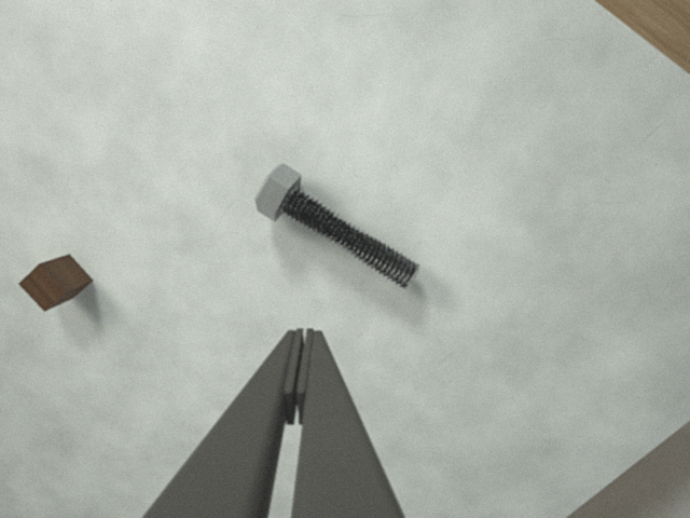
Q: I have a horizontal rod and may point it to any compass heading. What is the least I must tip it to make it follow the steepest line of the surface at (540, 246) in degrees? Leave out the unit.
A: 0
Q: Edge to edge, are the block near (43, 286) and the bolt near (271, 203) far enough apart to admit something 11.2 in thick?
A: No
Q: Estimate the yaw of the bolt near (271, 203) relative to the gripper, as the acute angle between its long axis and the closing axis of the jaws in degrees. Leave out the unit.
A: 31
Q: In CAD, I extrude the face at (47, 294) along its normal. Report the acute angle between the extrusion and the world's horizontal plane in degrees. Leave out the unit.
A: 90
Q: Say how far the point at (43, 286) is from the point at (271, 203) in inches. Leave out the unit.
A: 7.3
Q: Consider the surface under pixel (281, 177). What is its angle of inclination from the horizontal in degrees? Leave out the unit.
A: 59
